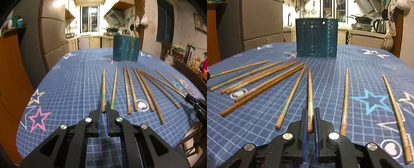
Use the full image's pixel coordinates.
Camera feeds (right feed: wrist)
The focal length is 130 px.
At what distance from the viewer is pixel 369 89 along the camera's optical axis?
0.225m

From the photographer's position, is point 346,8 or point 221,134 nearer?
point 221,134

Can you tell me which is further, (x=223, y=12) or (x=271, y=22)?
(x=271, y=22)

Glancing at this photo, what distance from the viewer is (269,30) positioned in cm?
102.7

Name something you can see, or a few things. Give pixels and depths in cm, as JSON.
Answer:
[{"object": "holder", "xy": [316, 38], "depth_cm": 39.1}]

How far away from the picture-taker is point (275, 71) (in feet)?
1.012

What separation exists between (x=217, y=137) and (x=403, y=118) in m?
0.252

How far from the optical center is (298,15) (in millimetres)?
3040

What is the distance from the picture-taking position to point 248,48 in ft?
2.768

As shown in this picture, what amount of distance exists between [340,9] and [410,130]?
363.5cm

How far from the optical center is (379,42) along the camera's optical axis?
1360 millimetres

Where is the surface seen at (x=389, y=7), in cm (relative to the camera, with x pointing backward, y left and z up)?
(-101.4, -90.2, 86.0)

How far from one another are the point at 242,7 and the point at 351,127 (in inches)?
37.69

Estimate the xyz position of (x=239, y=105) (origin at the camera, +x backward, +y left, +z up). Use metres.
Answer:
(-0.175, 0.113, -0.035)

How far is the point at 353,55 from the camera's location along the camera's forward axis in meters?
0.466

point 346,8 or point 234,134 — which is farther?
point 346,8

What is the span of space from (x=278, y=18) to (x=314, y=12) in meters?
2.404

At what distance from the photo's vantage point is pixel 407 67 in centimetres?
36.0
